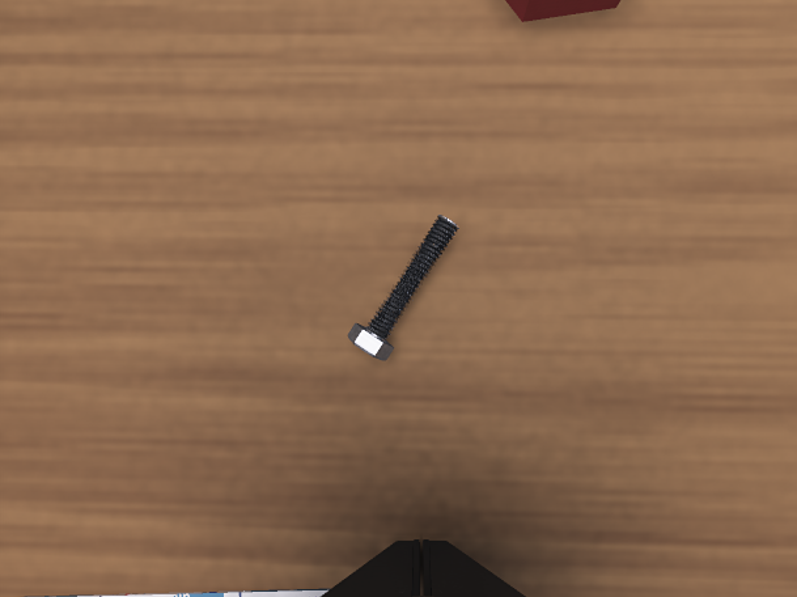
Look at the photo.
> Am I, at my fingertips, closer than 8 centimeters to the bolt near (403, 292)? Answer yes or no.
yes
